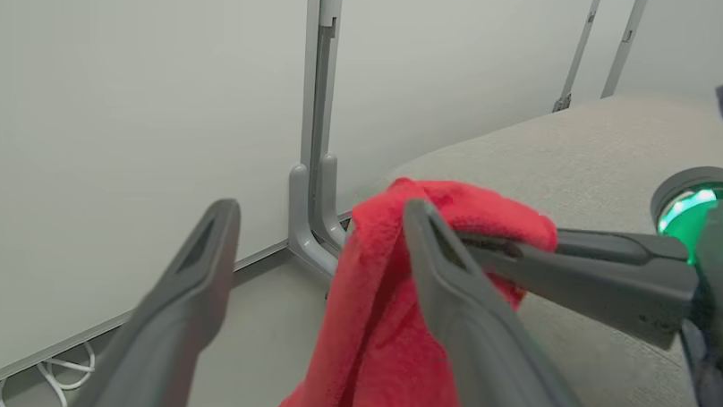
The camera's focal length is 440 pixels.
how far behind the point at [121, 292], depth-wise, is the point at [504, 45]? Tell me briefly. About 47.5 centimeters.
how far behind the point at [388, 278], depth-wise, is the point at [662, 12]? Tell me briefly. About 109.3 centimeters.
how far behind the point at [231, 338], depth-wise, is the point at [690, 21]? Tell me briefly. About 45.8 centimeters.
